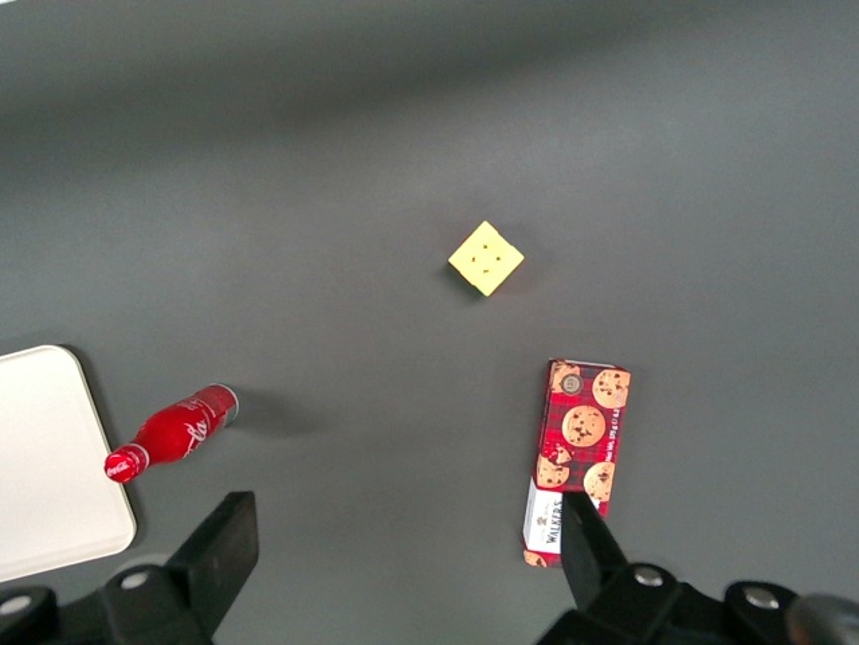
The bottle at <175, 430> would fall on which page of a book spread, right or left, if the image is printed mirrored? Right
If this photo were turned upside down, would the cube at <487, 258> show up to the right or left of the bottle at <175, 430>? Left
